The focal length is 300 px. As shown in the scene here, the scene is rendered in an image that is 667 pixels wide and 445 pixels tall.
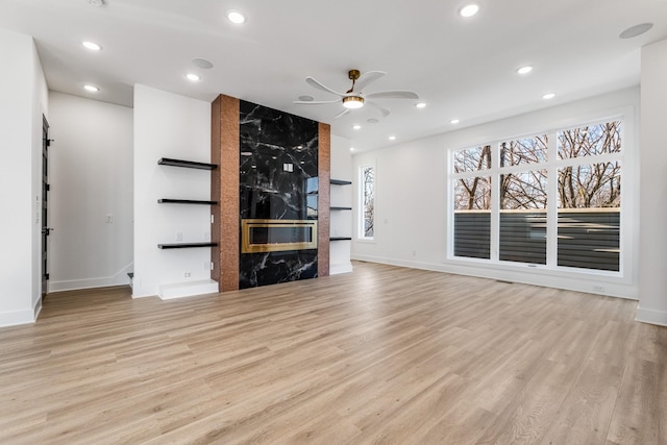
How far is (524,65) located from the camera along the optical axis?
151 inches

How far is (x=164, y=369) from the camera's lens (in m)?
2.28

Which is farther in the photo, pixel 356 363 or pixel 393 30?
pixel 393 30

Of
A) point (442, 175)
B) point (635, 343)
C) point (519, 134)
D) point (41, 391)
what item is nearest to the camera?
point (41, 391)

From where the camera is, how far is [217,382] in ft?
6.88

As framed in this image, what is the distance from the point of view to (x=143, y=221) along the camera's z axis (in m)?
4.46

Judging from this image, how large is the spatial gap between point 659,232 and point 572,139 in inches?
98.0

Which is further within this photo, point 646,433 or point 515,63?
point 515,63

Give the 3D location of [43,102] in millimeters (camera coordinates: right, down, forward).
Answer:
(-3901, -1611, 4043)

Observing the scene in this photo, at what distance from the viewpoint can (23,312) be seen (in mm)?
3195

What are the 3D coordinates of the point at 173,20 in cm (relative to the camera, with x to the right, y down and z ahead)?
(-159, -201, 300)

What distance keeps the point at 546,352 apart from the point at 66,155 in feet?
22.3

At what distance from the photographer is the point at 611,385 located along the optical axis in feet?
6.95

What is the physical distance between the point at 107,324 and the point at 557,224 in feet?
22.5

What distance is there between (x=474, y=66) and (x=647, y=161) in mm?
2250

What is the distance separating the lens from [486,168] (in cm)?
632

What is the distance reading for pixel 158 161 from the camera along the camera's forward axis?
4.50 m

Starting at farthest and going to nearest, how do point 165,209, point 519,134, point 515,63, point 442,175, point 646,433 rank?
point 442,175
point 519,134
point 165,209
point 515,63
point 646,433

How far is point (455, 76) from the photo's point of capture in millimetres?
4141

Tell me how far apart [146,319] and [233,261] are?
1.61m

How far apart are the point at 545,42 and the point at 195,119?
4882mm

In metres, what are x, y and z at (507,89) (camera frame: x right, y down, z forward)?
(2.62, -2.01, 4.54)
